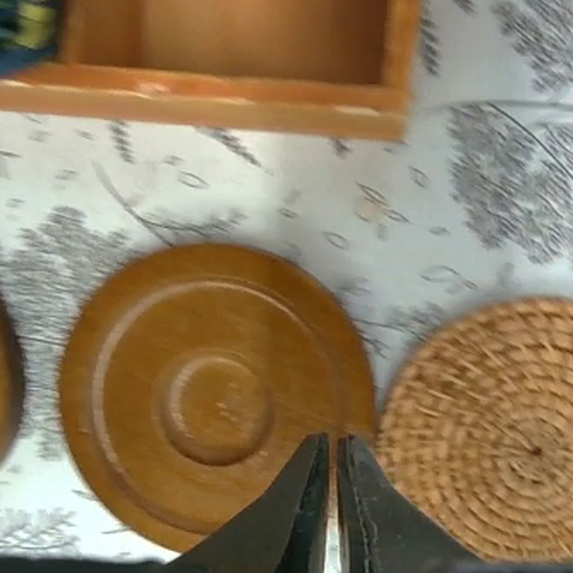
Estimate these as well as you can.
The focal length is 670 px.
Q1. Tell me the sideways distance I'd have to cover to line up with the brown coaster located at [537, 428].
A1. Right 2.7 inches

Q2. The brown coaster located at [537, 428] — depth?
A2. Roughly 8.8 inches

